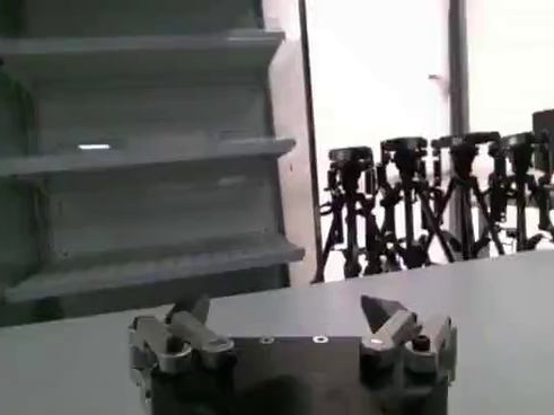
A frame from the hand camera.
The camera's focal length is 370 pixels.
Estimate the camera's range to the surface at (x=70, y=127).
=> 137.2 cm
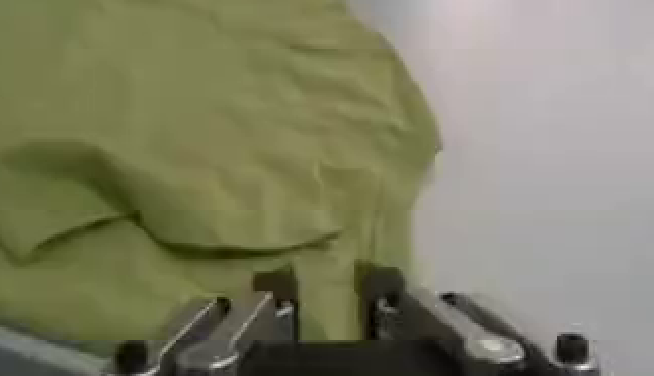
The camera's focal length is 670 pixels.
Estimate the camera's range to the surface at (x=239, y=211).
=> 31.2 cm
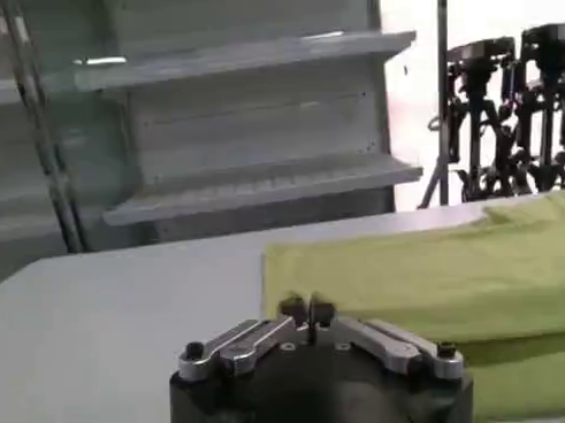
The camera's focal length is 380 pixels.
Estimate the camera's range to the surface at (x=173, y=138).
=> 134.6 cm
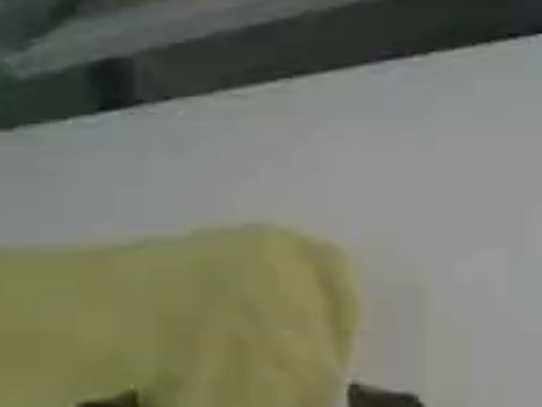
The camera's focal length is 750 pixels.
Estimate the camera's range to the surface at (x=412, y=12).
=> 131.3 cm
